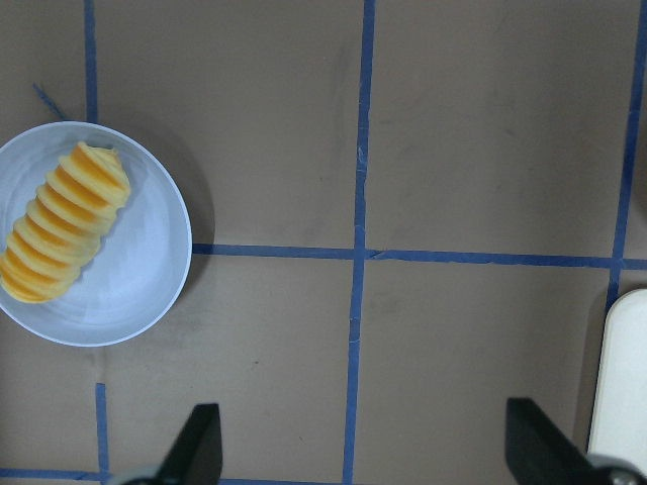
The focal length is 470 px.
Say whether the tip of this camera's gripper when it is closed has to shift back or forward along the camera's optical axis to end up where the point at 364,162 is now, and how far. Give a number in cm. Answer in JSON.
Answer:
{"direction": "forward", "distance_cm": 26.3}

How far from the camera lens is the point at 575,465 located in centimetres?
11.0

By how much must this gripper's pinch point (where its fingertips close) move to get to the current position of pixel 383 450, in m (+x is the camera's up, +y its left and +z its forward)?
(-0.150, -0.043, 0.305)

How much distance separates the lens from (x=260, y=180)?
16.79 inches

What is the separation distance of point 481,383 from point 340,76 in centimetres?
31.8

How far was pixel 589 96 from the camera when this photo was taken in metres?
0.41

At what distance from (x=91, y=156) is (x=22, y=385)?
0.25 metres

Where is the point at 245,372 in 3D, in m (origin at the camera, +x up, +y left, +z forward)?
(-0.129, 0.082, 0.454)

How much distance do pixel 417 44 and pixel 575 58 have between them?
0.457 ft

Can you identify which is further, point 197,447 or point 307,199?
point 307,199

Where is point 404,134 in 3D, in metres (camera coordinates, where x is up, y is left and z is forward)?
(0.094, -0.067, 0.418)

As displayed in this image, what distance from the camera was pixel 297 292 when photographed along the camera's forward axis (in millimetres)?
442

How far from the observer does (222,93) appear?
415 millimetres

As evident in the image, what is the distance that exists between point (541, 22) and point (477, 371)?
12.64 inches

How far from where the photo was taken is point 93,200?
388 mm

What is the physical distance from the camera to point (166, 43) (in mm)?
409

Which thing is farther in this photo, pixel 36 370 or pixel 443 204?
pixel 36 370

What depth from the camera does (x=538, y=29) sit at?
1.323 ft

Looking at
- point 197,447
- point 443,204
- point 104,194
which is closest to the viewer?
point 197,447

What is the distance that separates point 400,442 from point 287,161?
11.64 inches

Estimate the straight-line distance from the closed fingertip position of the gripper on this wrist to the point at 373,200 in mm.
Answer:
286

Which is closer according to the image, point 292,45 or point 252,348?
point 292,45

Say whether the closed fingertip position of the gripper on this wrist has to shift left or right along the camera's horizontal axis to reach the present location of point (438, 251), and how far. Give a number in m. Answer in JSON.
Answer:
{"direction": "right", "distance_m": 0.090}

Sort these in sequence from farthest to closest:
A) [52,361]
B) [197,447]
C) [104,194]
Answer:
[52,361], [104,194], [197,447]

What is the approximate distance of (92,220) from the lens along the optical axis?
1.298ft

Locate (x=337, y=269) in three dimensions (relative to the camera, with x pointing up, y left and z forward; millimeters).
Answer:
(-28, -7, 438)

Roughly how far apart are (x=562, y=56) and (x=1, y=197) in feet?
1.69
